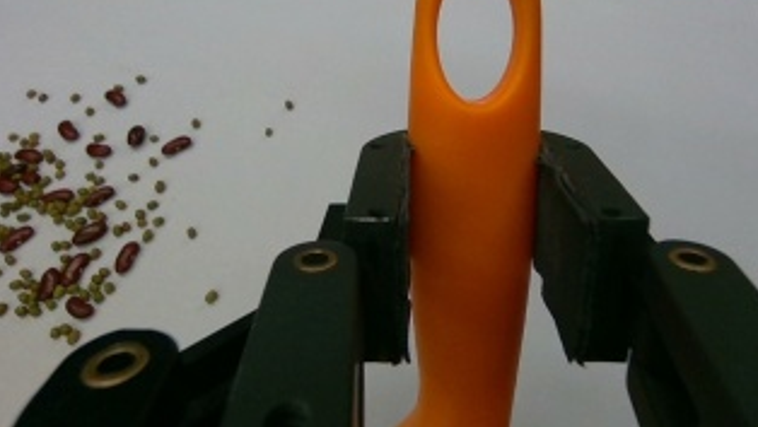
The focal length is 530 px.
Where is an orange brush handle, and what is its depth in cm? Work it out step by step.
Pixel: (471, 136)
Edges: (413, 158), (533, 161)
Size in the image = √((533 − 413)² + (161 − 158)²) = 120 px
Physical size ≈ 2.1 cm
Depth = focal length × physical size / size in the image = 530 × 2.1 / 120 = 9.3 cm
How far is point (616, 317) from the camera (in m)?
0.075
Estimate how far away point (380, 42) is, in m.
0.323
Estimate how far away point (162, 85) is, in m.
0.315
